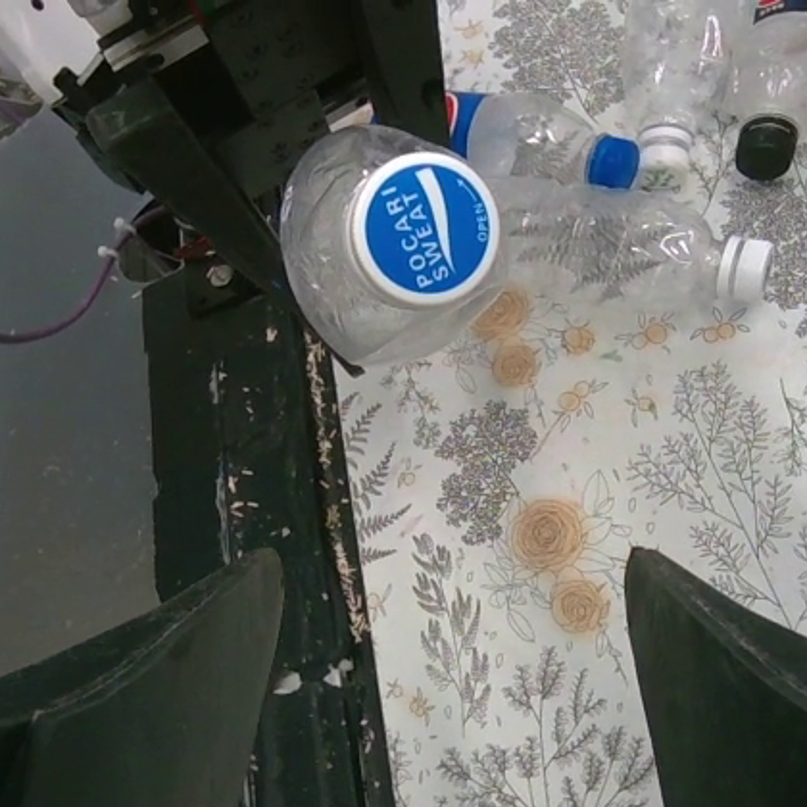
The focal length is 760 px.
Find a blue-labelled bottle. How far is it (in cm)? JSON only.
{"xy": [508, 133], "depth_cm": 44.1}
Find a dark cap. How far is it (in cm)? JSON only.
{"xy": [769, 135], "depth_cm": 39.6}
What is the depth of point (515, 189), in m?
0.43
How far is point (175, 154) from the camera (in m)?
0.20
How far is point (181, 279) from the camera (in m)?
0.58
